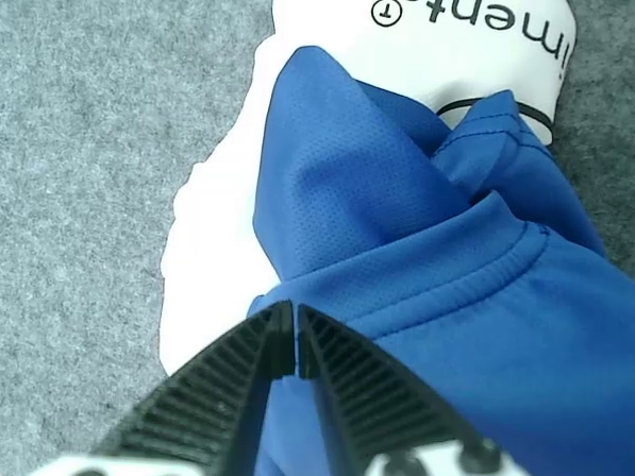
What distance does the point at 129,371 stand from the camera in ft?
0.87

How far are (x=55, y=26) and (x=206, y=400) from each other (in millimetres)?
251

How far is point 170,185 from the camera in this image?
250mm

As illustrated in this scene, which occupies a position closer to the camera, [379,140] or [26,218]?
[379,140]

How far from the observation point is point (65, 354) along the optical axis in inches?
10.80

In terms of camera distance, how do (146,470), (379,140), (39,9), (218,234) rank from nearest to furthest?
(146,470) → (379,140) → (218,234) → (39,9)

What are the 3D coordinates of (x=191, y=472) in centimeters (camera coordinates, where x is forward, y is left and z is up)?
(7.2, 1.9, -3.5)

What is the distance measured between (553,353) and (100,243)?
0.753ft

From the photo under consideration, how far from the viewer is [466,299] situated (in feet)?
0.43

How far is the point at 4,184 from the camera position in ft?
0.90

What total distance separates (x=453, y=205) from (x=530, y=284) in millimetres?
32

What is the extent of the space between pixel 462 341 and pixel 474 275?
2.2 centimetres

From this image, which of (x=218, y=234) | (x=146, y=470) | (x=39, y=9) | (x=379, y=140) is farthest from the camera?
(x=39, y=9)

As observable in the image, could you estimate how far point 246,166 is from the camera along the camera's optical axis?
0.529 feet

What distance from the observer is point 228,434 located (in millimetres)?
84

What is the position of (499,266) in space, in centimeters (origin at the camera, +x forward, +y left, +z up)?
(14.1, -5.4, -0.8)

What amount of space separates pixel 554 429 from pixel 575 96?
15.0 cm

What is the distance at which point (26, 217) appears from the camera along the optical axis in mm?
273

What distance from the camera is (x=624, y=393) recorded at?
4.19 inches

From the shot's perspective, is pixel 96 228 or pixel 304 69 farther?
pixel 96 228

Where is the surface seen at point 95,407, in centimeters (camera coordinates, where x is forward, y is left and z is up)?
(27.2, 12.5, -9.5)

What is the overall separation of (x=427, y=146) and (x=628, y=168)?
98 millimetres

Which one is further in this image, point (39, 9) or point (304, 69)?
point (39, 9)
